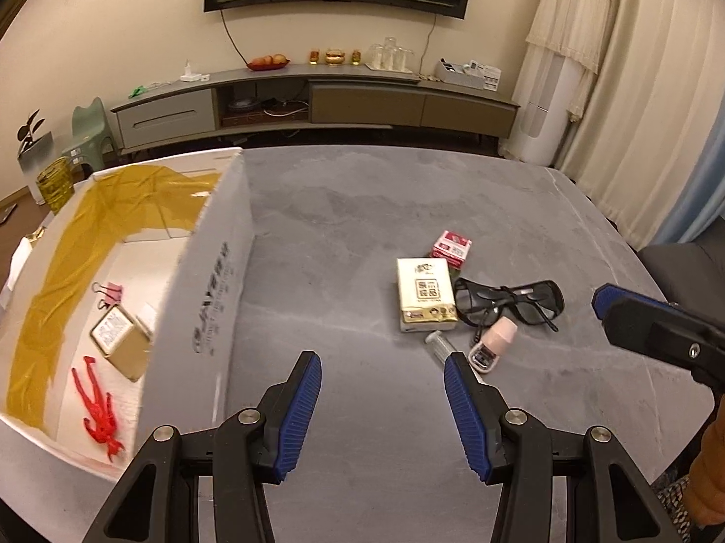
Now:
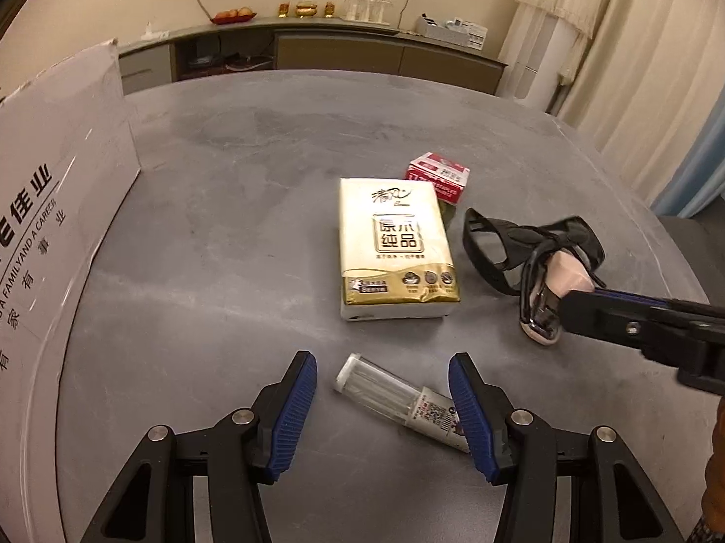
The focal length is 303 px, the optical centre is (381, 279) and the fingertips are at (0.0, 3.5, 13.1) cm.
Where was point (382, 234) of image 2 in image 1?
[420, 289]
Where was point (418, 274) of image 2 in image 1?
[437, 308]
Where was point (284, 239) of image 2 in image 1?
[366, 288]
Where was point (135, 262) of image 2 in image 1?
[275, 299]
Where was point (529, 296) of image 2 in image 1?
[487, 330]
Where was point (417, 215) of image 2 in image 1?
[437, 279]
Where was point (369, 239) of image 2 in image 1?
[413, 291]
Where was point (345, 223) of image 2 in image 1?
[401, 283]
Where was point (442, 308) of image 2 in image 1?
[450, 325]
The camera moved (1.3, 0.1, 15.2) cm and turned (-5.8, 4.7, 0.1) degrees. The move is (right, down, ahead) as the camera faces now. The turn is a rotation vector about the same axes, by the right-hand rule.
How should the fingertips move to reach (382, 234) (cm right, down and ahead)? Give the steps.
In image 1: (420, 289)
Lens distortion: small
Corrected for the turn = (420, 289) rotated by (5.8, -4.7, -0.1) degrees = (395, 258)
Parallax in y = 258 - 234 = 24 px
Pixels from centre = 258 - 279 = -21 px
Depth = (focal length * move down - pixels from centre * move ahead) / parallax = (303 * 0.1 - (-21) * 15.2) / 24 = (30.3 - (-319.2)) / 24 = 349.5 / 24 = 14.6 cm
Right of the camera = (x - centre x) * depth / focal length = (382 - 381) * 14.6 / 303 = 0.0 cm
Down from the camera = (y - centre y) * depth / focal length = (234 - 279) * 14.6 / 303 = -2.2 cm
From the fingertips = (right, down, depth) - fingertips = (0.0, -2.2, 14.6) - (0.0, 3.5, 13.1) = (0.0, -5.7, 1.5) cm
Between the fingers? no
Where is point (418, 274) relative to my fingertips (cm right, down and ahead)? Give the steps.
In image 1: (437, 308)
Lens distortion: small
Corrected for the turn = (437, 308) rotated by (5.8, -4.7, -0.1) degrees = (411, 277)
Parallax in x = 411 - 418 = -7 px, too small to triangulate
Depth by eye ~ 13.5 cm
Right of the camera = (x - centre x) * depth / focal length = (418 - 381) * 13.5 / 303 = 1.6 cm
Down from the camera = (y - centre y) * depth / focal length = (274 - 279) * 13.5 / 303 = -0.2 cm
From the fingertips = (right, down, depth) - fingertips = (1.6, -0.2, 13.5) - (0.0, 3.5, 13.1) = (1.6, -3.7, 0.4) cm
Between the fingers? no
